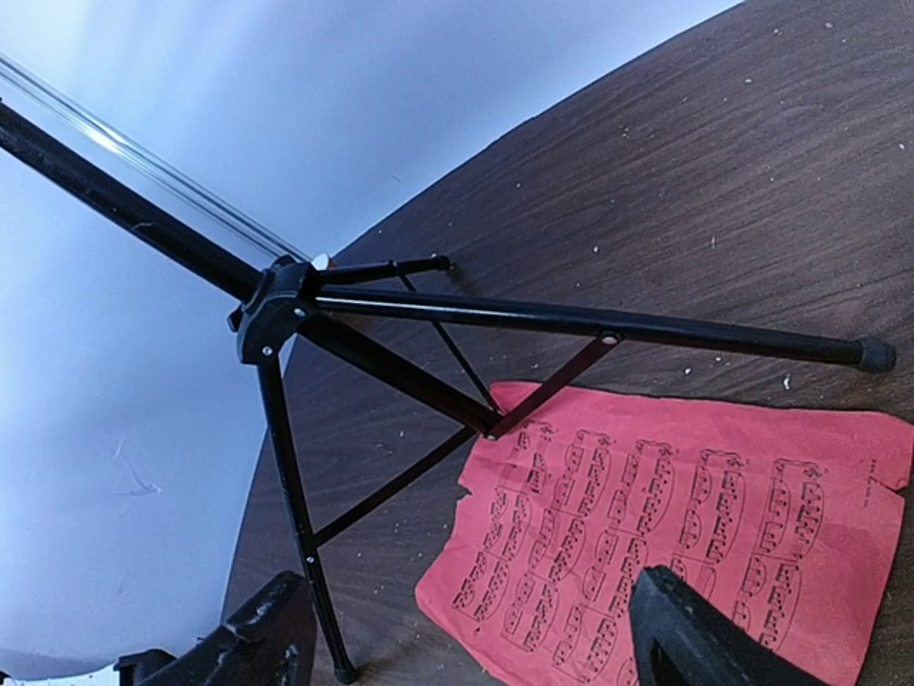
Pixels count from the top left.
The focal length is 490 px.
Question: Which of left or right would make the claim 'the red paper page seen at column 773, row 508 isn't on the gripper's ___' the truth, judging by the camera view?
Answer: left

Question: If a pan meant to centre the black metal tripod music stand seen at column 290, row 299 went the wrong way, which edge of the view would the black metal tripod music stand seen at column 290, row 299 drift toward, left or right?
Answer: left

